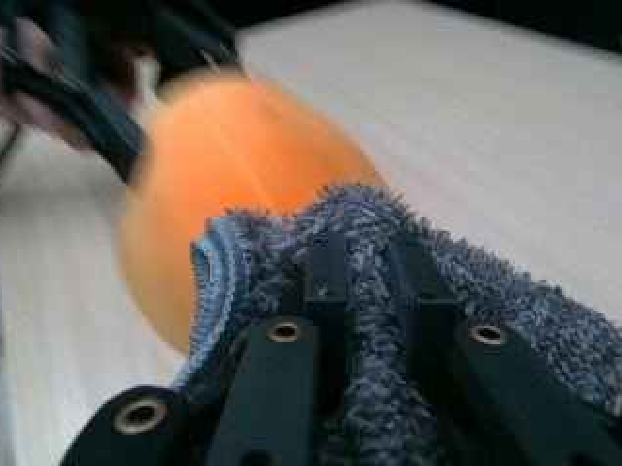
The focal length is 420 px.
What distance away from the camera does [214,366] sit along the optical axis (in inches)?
3.33

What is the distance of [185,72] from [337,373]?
0.644 feet

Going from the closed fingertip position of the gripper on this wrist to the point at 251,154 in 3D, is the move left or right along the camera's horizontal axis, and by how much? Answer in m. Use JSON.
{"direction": "left", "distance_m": 0.028}

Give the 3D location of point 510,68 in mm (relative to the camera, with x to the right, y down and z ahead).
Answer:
(215, -177, 449)

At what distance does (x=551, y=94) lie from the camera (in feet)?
1.31

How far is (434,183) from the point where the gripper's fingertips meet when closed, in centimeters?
21.8

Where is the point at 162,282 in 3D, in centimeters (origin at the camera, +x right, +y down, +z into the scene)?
(-4.2, 1.4, 12.2)

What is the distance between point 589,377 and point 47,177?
401mm

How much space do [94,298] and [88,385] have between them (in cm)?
6.0

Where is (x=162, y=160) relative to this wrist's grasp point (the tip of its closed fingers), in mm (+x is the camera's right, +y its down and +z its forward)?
(-56, -29, 17)

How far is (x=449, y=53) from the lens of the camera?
0.49m

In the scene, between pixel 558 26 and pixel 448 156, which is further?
pixel 558 26

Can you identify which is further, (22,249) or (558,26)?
(558,26)

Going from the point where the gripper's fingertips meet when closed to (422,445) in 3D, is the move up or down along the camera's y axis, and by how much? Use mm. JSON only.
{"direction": "down", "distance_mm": 27}

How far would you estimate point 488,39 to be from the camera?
1.693ft

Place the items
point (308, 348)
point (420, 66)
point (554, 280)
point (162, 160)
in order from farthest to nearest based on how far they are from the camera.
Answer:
point (420, 66), point (554, 280), point (162, 160), point (308, 348)

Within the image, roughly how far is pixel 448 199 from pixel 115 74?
0.728 feet

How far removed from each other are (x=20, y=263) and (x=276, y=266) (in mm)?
272

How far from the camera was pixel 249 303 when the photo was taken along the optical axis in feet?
0.28

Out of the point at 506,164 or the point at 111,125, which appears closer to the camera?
the point at 111,125

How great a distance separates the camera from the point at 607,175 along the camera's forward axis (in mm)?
300

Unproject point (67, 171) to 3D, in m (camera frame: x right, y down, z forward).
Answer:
(-0.209, -0.053, 0.366)

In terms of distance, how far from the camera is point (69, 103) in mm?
168

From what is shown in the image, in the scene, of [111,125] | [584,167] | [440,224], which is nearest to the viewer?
[111,125]

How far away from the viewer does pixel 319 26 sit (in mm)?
602

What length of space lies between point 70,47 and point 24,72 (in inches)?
0.83

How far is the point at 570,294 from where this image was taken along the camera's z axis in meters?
0.23
